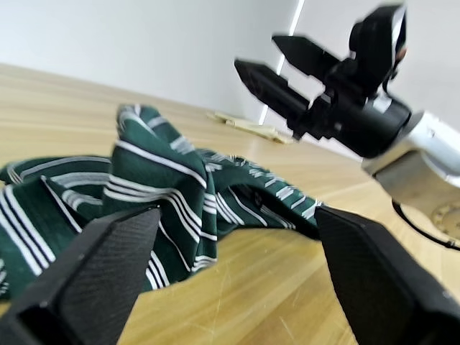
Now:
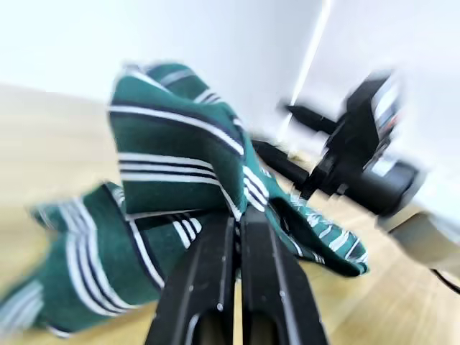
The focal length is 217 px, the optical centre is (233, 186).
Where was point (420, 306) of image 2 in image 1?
hidden
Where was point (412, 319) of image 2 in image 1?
hidden
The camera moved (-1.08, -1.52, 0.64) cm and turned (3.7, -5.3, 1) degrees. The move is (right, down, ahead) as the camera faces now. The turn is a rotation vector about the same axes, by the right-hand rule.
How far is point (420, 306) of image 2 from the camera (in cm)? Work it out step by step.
In image 1: hidden, so can't triangulate
Depth by eye: about 24.3 cm
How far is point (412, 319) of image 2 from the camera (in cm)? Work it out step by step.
In image 1: hidden, so can't triangulate
Depth by eye: about 22.4 cm
